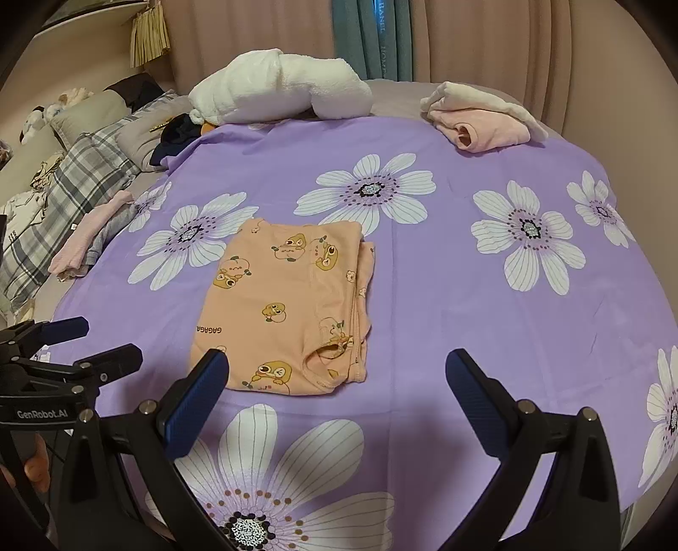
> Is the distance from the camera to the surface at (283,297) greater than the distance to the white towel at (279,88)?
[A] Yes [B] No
B
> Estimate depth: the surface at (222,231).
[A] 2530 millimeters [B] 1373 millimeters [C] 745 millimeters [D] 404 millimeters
D
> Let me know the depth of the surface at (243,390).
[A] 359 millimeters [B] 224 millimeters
B
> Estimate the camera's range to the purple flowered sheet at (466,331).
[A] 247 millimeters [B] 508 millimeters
A
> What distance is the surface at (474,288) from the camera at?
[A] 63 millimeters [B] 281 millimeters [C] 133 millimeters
B
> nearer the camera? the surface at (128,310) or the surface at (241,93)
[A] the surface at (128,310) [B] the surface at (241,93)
A
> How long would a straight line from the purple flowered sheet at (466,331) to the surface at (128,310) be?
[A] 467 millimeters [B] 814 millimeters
A
